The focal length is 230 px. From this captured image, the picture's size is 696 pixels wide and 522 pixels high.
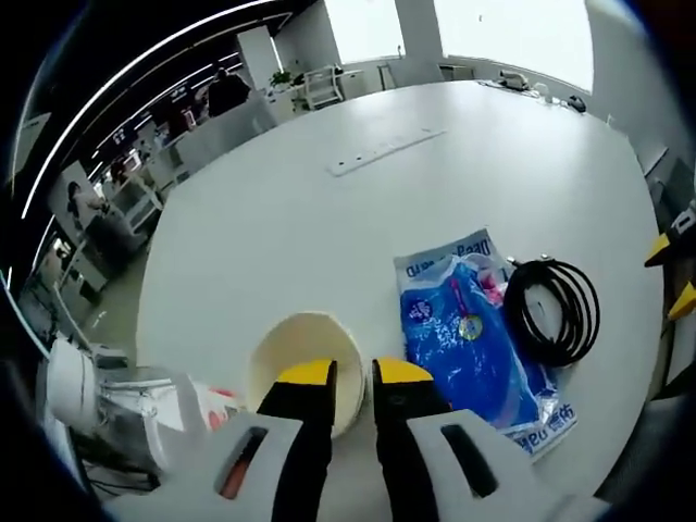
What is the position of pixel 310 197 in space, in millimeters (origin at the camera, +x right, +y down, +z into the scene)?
(-69, -96, 346)

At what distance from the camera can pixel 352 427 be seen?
140 mm

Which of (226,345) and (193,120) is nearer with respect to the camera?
(226,345)

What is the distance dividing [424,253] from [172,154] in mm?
2700

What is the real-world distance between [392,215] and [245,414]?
26.0 cm

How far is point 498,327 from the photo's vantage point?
0.425 feet

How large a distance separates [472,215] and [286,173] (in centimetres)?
35.4

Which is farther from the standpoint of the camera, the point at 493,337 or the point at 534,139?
the point at 534,139

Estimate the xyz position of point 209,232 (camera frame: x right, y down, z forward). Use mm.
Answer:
(-266, -49, 358)

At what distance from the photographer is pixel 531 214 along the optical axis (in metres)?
0.234

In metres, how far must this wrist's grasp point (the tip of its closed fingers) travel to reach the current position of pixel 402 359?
0.068

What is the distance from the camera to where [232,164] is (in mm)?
588

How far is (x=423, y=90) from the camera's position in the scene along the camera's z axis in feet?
2.608

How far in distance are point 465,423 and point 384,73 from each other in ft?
11.735

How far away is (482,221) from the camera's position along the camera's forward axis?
0.244 meters

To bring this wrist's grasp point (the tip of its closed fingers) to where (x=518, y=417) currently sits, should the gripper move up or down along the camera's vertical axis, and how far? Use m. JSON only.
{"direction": "down", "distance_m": 0.047}

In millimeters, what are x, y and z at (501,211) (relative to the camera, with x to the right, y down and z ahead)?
(190, -61, 249)

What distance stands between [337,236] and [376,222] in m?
0.051

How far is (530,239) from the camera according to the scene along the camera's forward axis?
21.2cm

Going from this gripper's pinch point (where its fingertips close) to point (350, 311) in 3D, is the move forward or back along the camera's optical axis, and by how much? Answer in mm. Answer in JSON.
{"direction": "forward", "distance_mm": 83}

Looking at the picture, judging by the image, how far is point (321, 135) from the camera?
54.7cm

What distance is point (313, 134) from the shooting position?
570mm

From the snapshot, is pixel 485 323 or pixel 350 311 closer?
pixel 485 323

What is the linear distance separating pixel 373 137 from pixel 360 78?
10.568 feet

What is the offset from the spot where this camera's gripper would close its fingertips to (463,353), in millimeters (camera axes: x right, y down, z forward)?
(78, 15, 12)

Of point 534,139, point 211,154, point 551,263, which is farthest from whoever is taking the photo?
point 211,154

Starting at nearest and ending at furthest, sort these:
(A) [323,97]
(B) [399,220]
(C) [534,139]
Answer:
(B) [399,220] → (C) [534,139] → (A) [323,97]
